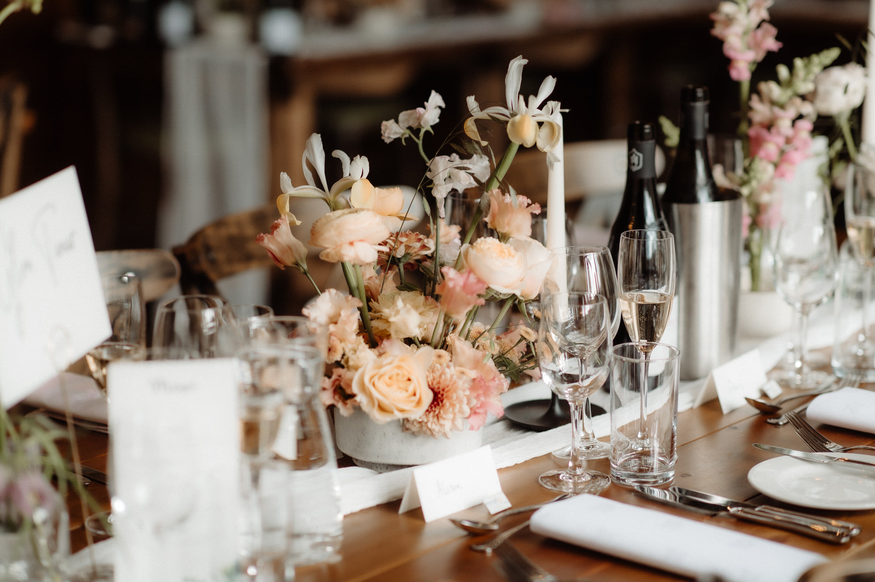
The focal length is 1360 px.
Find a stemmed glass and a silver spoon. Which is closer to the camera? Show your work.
Stemmed glass: pixel (645, 298), depth ~ 146.1 cm
Silver spoon: pixel (498, 517), depth ~ 122.0 cm
Compare the depths: 122.0 < 146.1
Answer: silver spoon
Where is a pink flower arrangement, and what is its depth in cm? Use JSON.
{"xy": [446, 291], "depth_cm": 121.6}
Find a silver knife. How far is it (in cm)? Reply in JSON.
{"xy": [754, 515], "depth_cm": 121.1}
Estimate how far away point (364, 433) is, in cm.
128.9
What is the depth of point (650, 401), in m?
1.30
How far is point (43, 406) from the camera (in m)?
1.51
